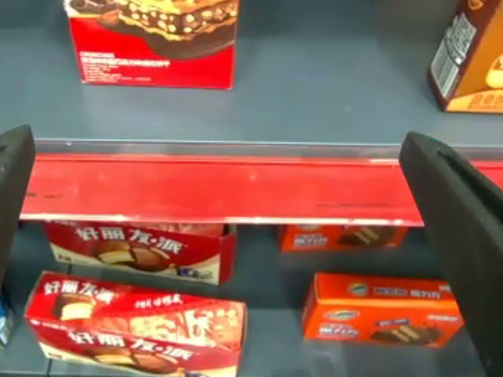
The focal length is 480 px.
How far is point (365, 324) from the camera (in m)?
0.616
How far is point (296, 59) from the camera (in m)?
0.356
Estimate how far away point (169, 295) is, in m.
0.564
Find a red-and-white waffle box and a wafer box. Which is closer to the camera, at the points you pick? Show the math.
Red-and-white waffle box: at (170, 251), depth ~ 65.5 cm
Wafer box: at (399, 311), depth ~ 59.5 cm
Comparison: 59.5 < 65.5
Closer to the camera: wafer box
